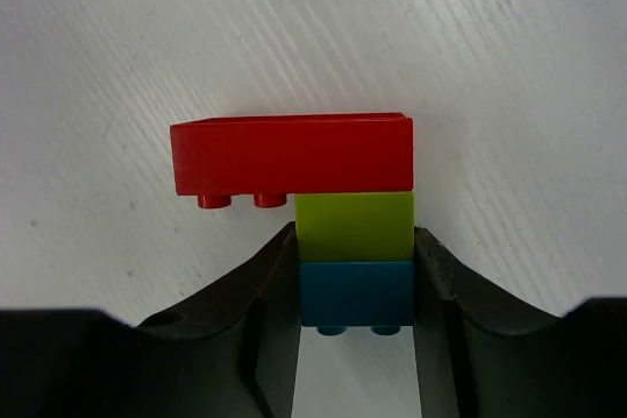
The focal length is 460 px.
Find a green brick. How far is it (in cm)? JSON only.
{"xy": [367, 225], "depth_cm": 12.3}
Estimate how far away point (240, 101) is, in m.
0.151
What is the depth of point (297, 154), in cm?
12.0
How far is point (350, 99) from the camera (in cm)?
14.8
